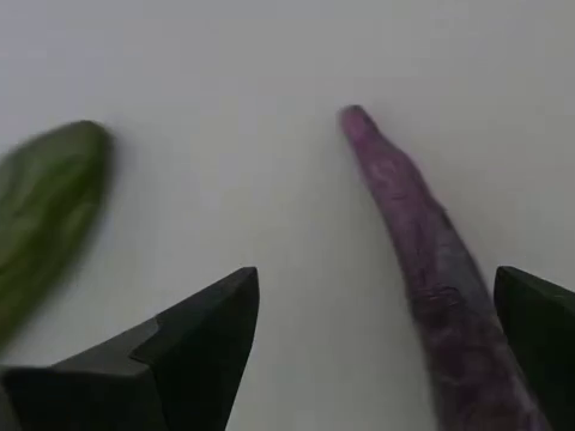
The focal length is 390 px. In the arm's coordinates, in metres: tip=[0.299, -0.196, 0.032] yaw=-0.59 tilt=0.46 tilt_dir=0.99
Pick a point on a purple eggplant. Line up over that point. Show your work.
Purple eggplant: at (430, 263)
Going straight down, the gripper lands at: (364, 280)
Error right in the picture ≈ 0.021 m
Error up in the picture ≈ 0.005 m
Picture right, in the arm's axes = (cos(yaw), sin(yaw)) = (cos(-0.59), sin(-0.59)) = (0.831, -0.556)
Picture up, in the arm's axes = (-sin(yaw), cos(yaw)) = (0.556, 0.831)
Move = error right × picture right + error up × picture up = 0.021 × (0.831, -0.556) + 0.005 × (0.556, 0.831) = (0.020, -0.008) m
New position = tip + move = (0.299, -0.196) + (0.020, -0.008) = (0.319, -0.204) m
Length of the move = √(0.020² + (-0.008)²) = 0.022 m
Lined up before moving (within 0.02 m)? 0.022 ≥ 0.02, so no
